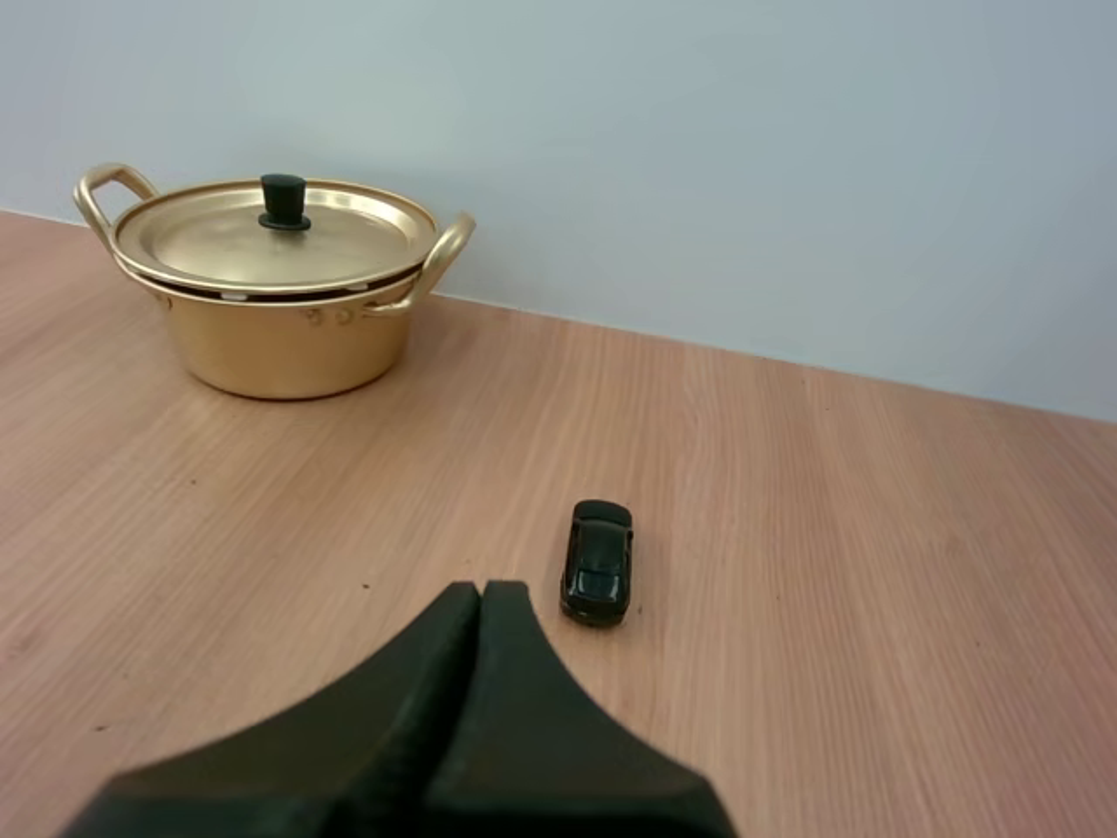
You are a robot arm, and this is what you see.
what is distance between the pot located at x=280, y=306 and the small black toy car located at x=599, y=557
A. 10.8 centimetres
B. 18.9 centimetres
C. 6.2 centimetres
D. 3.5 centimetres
B
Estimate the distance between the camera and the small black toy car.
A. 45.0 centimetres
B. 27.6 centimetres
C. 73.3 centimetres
B
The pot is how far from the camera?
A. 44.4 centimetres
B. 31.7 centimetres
B
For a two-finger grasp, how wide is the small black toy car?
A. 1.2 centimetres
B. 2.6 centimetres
B
